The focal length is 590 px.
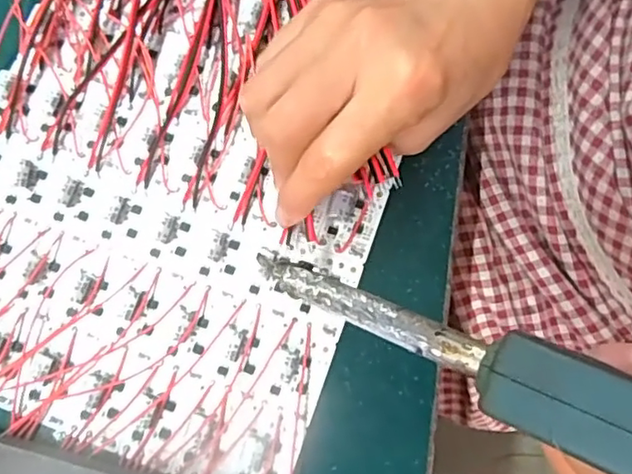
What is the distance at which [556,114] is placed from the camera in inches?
13.61

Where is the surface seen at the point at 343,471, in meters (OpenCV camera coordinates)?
(0.012, 0.105, 0.264)

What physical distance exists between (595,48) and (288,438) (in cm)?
25.7

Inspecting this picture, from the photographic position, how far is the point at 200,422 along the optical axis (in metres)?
0.252

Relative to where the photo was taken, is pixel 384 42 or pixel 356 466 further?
pixel 356 466

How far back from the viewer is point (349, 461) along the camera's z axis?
26.5 cm

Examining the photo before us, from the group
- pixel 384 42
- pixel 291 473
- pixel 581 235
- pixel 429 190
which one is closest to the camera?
pixel 384 42

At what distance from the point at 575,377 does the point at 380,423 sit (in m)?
0.117

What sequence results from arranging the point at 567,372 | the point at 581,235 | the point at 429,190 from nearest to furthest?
the point at 567,372 → the point at 429,190 → the point at 581,235

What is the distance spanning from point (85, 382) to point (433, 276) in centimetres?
17.0

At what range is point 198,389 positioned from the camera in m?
0.265

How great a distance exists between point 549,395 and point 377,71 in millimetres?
121

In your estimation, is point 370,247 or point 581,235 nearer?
point 370,247

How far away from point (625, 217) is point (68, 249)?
0.927 ft

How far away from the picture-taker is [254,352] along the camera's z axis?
270 millimetres

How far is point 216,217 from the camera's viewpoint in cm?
28.4

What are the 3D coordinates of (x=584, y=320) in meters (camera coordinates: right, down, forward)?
(0.153, 0.048, 0.348)

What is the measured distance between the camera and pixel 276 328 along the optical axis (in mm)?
273

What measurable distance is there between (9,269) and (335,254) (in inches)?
6.12

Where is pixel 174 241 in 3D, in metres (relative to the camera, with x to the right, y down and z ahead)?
(-0.068, 0.002, 0.279)

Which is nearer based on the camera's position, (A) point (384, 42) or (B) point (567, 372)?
(B) point (567, 372)

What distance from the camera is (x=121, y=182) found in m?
0.285

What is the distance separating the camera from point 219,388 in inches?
10.41
